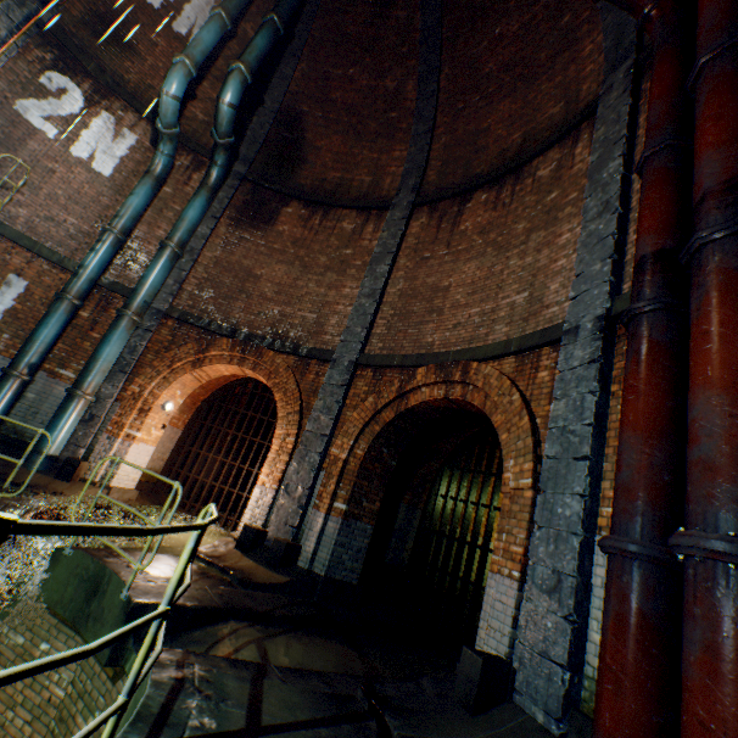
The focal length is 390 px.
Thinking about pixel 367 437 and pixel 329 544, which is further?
pixel 367 437

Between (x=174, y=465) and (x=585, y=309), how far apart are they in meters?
12.2

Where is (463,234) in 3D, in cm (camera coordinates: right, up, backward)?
(223, 320, -919)

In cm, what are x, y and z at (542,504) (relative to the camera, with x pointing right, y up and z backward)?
(197, -153, -449)

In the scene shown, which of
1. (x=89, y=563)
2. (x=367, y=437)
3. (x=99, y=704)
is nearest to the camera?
(x=99, y=704)

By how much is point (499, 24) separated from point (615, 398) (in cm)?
1108

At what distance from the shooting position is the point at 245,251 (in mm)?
11241

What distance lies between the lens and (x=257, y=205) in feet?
38.6

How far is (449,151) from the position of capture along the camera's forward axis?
35.7 feet

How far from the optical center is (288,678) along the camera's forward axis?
12.6ft

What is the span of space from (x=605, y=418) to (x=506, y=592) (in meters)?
2.28

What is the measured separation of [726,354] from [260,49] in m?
12.4

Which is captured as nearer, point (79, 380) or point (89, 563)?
point (89, 563)

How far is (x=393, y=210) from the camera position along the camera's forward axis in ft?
35.5

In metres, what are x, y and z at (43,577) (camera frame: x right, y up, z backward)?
(-4.35, -2.78, -5.20)

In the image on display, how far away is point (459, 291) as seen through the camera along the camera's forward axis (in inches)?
328

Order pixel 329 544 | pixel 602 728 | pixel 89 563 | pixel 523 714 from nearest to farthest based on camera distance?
pixel 602 728
pixel 523 714
pixel 89 563
pixel 329 544

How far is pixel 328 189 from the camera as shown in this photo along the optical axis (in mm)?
12087

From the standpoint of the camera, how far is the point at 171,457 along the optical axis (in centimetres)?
1192

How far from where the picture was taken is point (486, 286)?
7795 millimetres

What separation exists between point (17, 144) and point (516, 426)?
41.0 ft

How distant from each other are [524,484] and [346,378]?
480cm

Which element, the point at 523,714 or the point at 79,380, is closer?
the point at 523,714
